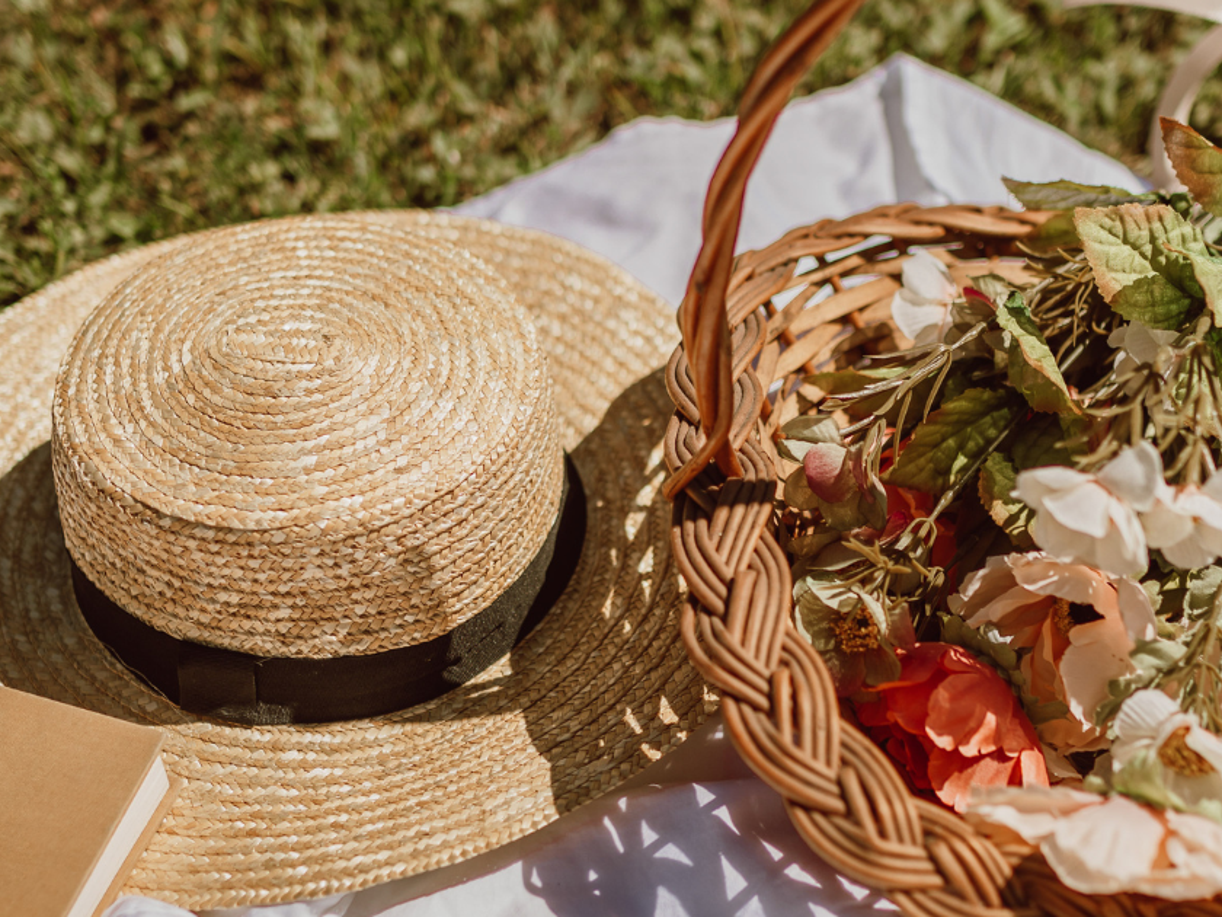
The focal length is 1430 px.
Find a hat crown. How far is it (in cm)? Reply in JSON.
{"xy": [307, 440], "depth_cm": 51.9}
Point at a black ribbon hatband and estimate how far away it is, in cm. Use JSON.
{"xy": [341, 676], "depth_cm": 55.7}
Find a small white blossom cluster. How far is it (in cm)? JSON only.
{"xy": [1145, 514], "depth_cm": 42.3}
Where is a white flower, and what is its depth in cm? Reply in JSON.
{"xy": [1126, 846], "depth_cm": 41.3}
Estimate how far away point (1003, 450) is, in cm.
52.1
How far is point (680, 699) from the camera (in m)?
0.580
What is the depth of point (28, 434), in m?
0.668
